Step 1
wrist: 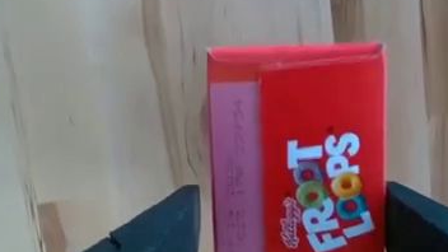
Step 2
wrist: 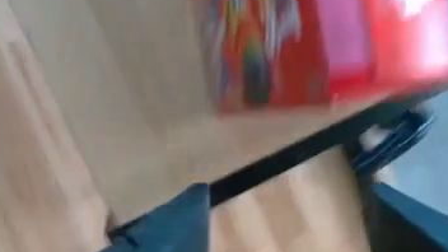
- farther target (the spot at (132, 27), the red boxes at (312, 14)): the spot at (132, 27)
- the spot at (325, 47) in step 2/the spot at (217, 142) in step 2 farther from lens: the spot at (217, 142) in step 2
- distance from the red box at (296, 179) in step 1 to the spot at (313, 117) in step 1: 1.5 centimetres
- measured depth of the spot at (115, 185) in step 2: 20.6 centimetres
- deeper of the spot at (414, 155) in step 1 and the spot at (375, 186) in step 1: the spot at (414, 155) in step 1
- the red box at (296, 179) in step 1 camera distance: 9.8 centimetres
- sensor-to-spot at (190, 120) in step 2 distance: 21.4 centimetres
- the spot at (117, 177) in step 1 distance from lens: 23.6 centimetres
